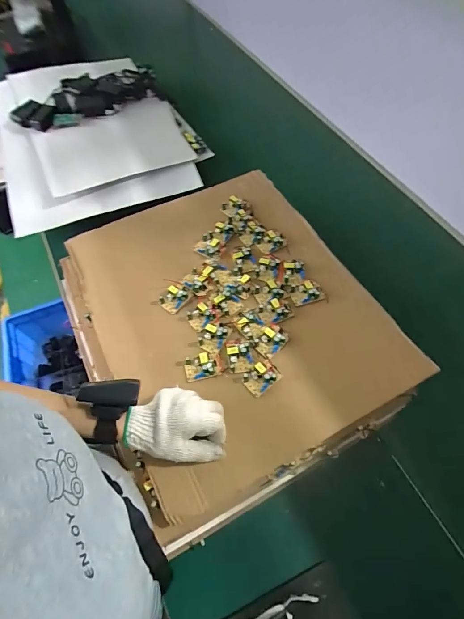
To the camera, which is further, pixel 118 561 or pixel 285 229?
pixel 285 229

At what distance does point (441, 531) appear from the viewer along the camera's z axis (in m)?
0.50

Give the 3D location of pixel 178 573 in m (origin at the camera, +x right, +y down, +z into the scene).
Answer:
(-0.075, 0.367, 0.494)

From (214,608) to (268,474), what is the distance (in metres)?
0.20

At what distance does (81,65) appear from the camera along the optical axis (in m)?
0.93

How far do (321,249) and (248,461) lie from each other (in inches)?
14.20

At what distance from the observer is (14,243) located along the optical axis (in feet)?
5.62

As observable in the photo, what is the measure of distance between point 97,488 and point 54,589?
100 millimetres

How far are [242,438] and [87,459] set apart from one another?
0.22 m

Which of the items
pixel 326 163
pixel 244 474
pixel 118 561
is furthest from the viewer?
pixel 326 163

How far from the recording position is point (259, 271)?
0.60 m

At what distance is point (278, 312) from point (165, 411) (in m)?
0.23

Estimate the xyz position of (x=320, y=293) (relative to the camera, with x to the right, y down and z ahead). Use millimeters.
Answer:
(141, -25, 566)

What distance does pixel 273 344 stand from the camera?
52.9 centimetres

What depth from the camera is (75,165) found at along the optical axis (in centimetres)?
88.5

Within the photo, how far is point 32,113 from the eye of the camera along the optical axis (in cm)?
87.4

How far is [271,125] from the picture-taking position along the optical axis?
49.65 inches

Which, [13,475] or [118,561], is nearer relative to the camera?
[13,475]

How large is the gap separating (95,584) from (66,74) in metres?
1.07

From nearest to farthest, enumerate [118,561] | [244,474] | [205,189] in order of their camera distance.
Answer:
1. [118,561]
2. [244,474]
3. [205,189]

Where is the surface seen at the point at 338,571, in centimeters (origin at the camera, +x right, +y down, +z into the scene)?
(14.5, 35.7, 48.4)

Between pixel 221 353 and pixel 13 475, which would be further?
pixel 221 353

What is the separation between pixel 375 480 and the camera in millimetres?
540
